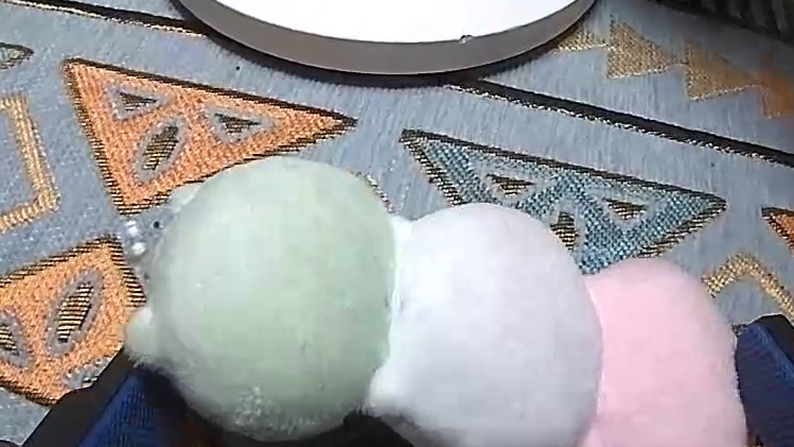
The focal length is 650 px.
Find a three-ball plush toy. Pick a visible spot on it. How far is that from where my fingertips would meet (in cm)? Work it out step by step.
Where the fingertips would meet: pixel (460, 302), depth ~ 13.1 cm
Three-ball plush toy: pixel (295, 307), depth ~ 8.4 cm
Ahead = object depth - fingertip depth = 8.4 - 13.1 = -4.7 cm
Right of the fingertips ~ -2.2 cm
Down from the fingertips ~ -1.1 cm
Straight-line distance = sqrt(ahead**2 + right**2 + down**2) = sqrt((-4.7)**2 + (-2.2)**2 + (-1.1)**2) = 5.3 cm
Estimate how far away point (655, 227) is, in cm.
15.7
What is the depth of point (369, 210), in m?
0.099
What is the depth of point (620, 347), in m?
0.105
